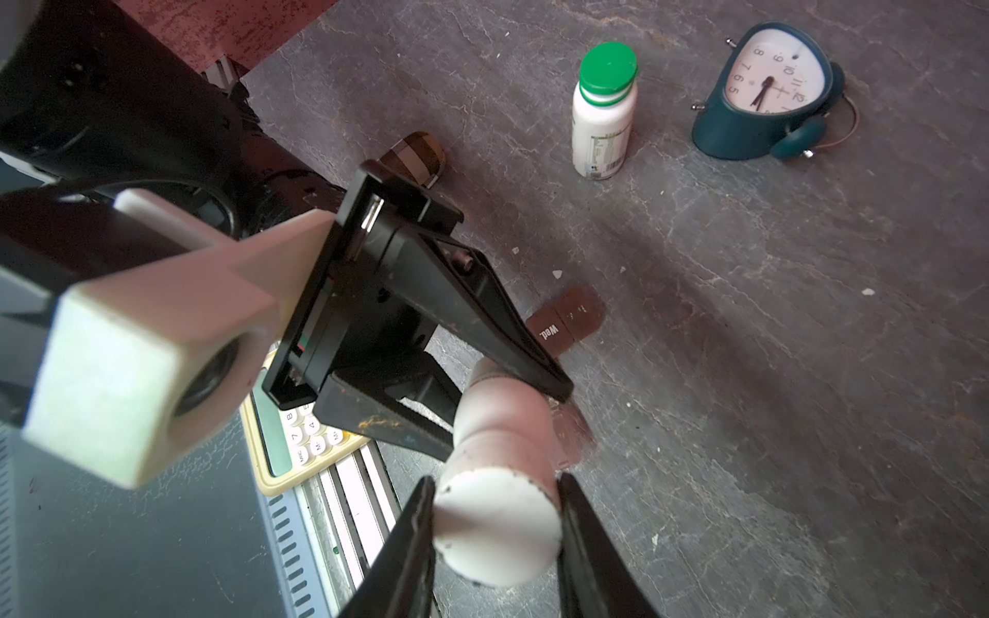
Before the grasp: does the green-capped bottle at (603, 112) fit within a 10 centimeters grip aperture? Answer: yes
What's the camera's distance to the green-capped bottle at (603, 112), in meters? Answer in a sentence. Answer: Along the camera's viewing axis, the green-capped bottle at (603, 112) is 0.265 meters out.
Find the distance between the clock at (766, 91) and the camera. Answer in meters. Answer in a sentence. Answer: Looking through the camera, the clock at (766, 91) is about 0.280 meters away.
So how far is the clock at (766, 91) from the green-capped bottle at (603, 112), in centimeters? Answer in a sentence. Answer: Going straight from the clock at (766, 91) to the green-capped bottle at (603, 112) covers 13.9 centimeters.
